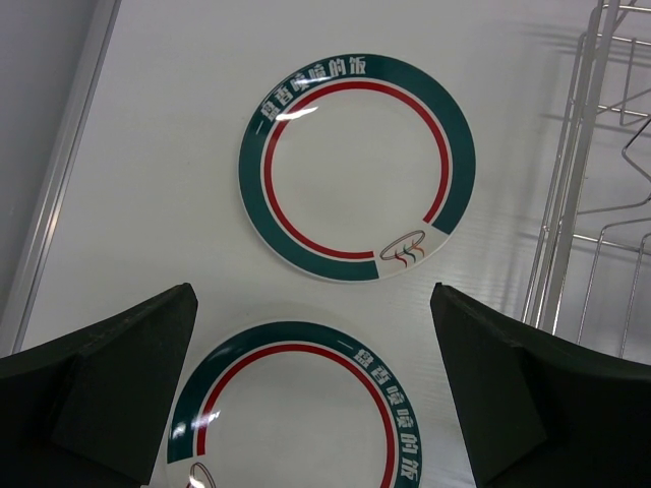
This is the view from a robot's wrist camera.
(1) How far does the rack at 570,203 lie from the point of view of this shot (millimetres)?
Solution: 328 mm
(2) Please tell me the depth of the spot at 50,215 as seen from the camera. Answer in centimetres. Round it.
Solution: 38 cm
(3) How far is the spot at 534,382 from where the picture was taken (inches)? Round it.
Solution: 3 in
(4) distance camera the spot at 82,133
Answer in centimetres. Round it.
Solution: 39 cm
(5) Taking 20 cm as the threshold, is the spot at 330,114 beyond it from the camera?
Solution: yep
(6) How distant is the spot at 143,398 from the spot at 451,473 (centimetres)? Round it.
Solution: 28 cm
